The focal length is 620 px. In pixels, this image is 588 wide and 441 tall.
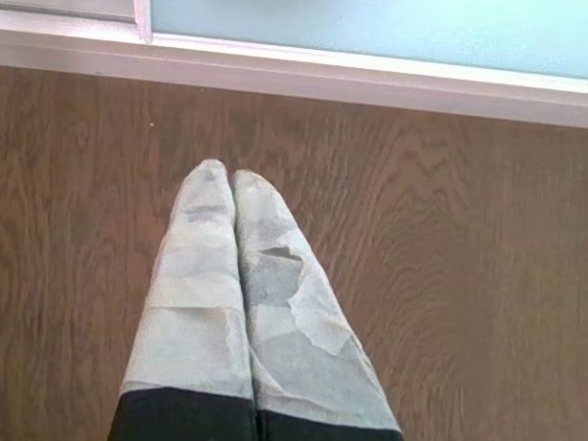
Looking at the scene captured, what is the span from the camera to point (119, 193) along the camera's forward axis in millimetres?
631

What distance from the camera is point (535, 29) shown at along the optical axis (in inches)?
22.09

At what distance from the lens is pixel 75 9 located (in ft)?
1.889

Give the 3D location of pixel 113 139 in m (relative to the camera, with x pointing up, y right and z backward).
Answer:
(0.087, -0.193, -0.638)

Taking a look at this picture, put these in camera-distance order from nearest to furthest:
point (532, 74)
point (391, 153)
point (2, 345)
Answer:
point (2, 345) → point (532, 74) → point (391, 153)

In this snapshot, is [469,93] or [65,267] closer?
[65,267]

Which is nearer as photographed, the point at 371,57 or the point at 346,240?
the point at 371,57

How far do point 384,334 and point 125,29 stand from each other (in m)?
0.414

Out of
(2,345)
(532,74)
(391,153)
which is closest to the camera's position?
(2,345)

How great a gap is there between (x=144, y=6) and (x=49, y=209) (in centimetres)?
23.2

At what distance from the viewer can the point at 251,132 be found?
2.245 feet

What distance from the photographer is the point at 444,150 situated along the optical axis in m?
0.740

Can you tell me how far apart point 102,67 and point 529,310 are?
0.531m

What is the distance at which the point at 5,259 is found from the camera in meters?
0.591

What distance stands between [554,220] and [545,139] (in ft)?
0.308

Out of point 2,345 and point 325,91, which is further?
point 325,91

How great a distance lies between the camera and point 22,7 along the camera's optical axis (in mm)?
565

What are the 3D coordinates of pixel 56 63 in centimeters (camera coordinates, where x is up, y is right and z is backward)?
(16.8, -25.2, -62.2)

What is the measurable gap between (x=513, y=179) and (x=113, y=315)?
47.1 cm

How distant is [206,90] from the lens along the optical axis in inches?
26.64

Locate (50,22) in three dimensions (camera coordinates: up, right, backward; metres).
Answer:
(0.195, -0.238, -0.571)

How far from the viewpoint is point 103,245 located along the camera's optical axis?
2.028ft

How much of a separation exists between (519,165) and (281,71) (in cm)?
29.9
